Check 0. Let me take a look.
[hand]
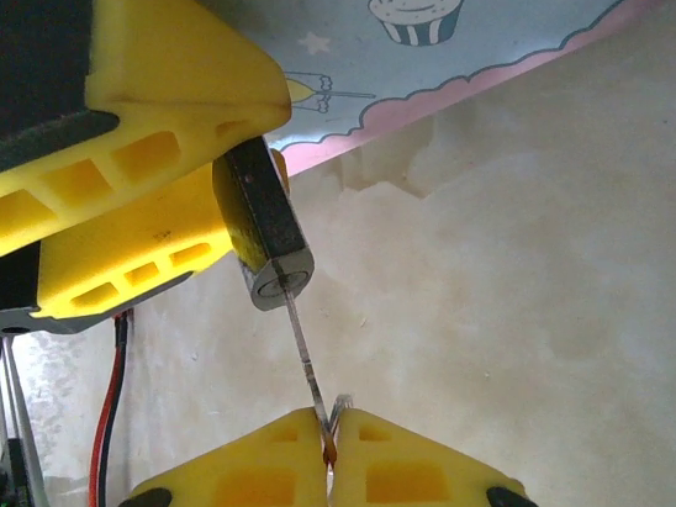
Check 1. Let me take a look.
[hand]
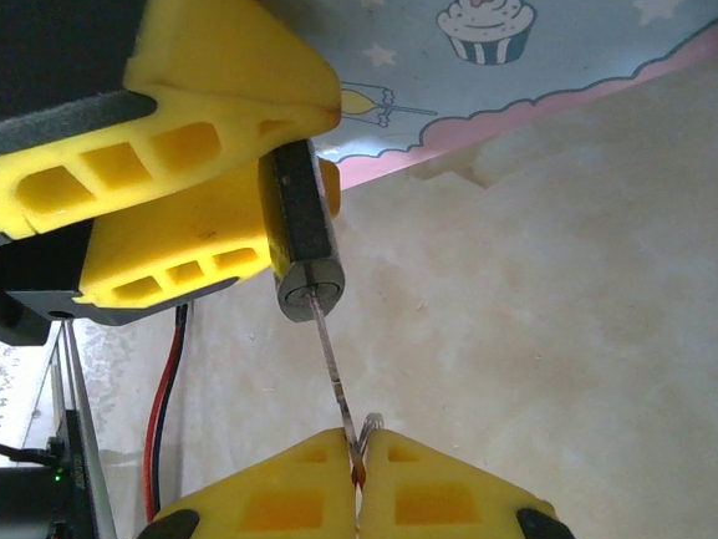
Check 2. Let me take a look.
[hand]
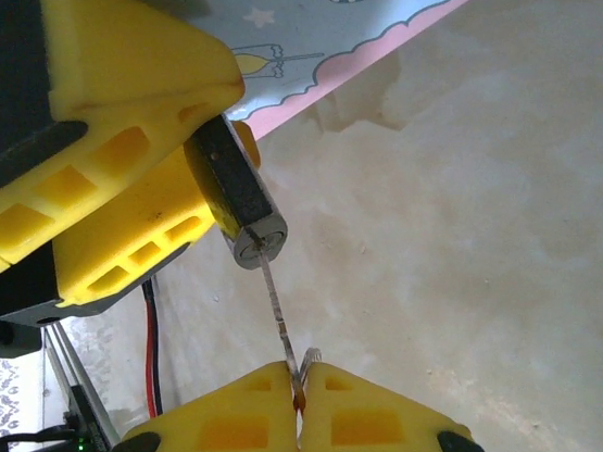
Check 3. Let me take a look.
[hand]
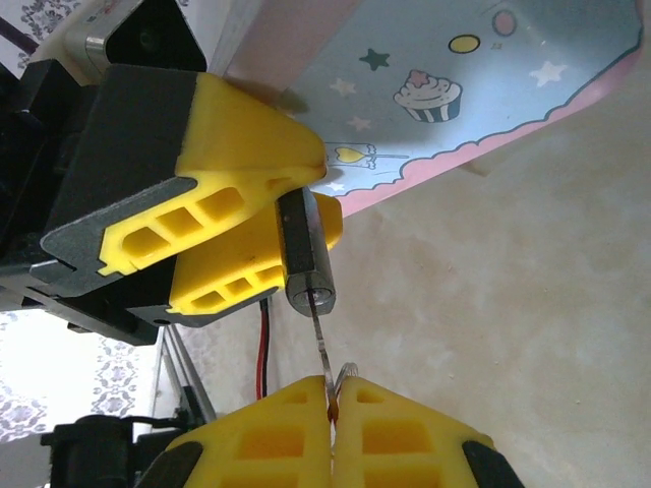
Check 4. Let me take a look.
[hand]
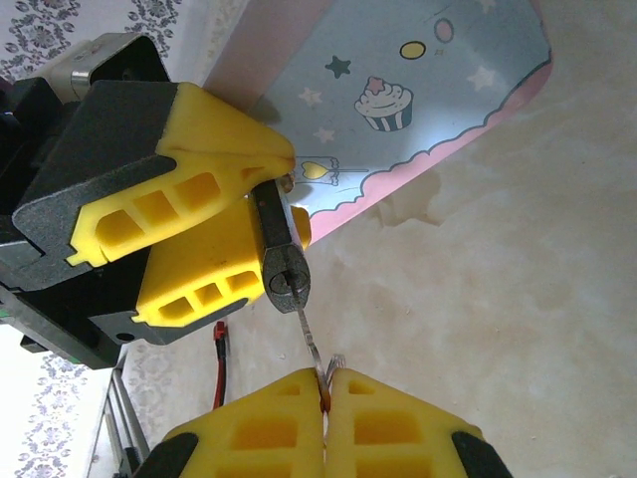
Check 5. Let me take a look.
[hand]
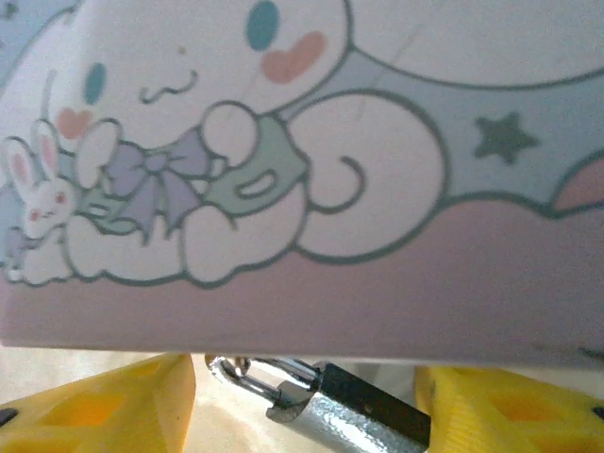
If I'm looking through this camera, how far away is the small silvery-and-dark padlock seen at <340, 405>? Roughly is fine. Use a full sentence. The camera's distance to the small silvery-and-dark padlock seen at <340, 405> comes out to 8 cm.
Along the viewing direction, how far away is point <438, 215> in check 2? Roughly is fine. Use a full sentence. Point <438, 215> in check 2 lies at roughly 12 cm from the camera.
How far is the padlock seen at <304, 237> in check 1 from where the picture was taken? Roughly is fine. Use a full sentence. The range from the camera to the padlock seen at <304, 237> in check 1 is 8 cm.
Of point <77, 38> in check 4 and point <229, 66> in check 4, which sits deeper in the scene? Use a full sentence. Between point <77, 38> in check 4 and point <229, 66> in check 4, the one lying at greater depth is point <77, 38> in check 4.
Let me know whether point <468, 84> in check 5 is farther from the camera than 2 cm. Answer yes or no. yes
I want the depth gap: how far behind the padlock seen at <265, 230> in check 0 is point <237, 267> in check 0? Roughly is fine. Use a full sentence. The depth of point <237, 267> in check 0 exceeds that of the padlock seen at <265, 230> in check 0 by 12 cm.
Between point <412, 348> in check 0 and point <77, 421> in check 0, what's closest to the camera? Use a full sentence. Comparing point <412, 348> in check 0 and point <77, 421> in check 0, the smaller distance from the camera belongs to point <412, 348> in check 0.
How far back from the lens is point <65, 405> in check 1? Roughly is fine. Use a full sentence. The z-distance from the camera to point <65, 405> in check 1 is 52 cm.
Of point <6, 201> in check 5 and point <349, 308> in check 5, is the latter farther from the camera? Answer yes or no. no
